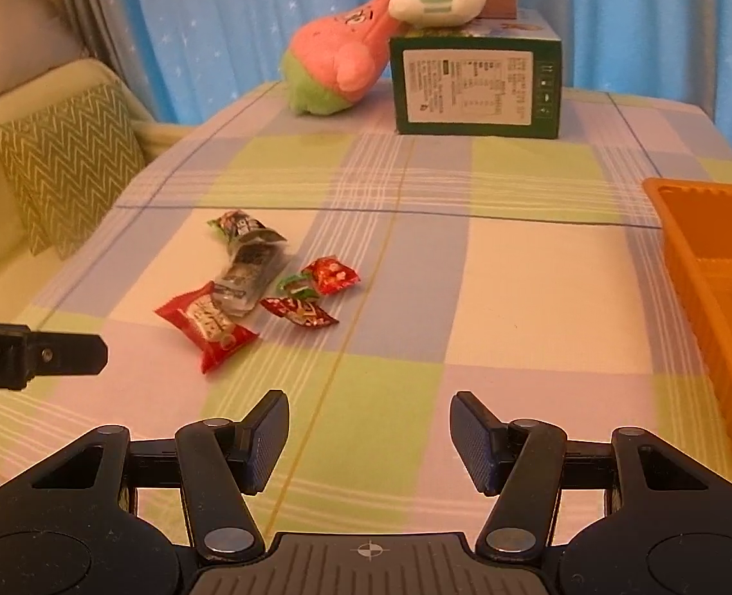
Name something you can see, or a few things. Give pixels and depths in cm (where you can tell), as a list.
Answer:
- big red packet [206,325]: 32.8 cm
- green box [477,86]: 51.8 cm
- clear packet [249,271]
- orange bin [693,266]: 26.3 cm

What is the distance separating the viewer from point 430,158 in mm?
524

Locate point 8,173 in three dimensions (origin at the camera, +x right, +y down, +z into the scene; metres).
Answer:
(-0.957, -0.324, 1.003)

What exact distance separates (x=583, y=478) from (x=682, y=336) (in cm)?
28.9

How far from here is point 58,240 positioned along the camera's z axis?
1.092 meters

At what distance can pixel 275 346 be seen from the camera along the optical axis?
0.347 metres

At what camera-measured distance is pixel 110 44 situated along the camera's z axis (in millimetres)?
1236

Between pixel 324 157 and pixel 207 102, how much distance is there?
3.116ft

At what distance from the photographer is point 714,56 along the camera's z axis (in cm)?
54.4

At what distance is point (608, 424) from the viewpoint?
0.264 metres

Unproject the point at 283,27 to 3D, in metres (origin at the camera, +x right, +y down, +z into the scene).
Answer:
(-0.189, -0.618, 0.976)

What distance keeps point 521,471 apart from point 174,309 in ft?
1.008

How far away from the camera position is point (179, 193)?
54.1 cm

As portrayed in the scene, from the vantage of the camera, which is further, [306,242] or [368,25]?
[368,25]

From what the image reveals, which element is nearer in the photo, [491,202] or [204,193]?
[491,202]

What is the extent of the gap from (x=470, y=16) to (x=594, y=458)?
1.782ft

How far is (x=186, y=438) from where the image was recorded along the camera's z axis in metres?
0.087

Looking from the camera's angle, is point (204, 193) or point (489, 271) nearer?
point (489, 271)
